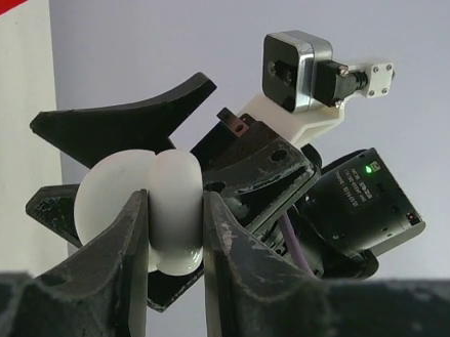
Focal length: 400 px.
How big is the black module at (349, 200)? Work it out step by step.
True size ~ 7.3 cm
Opposite edges: (327, 166), (384, 251)
Size in pixels = sqrt((384 - 327)**2 + (251 - 166)**2) = 102 px
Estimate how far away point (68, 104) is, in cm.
79.1
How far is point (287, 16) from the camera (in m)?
0.803
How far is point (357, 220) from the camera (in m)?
0.248
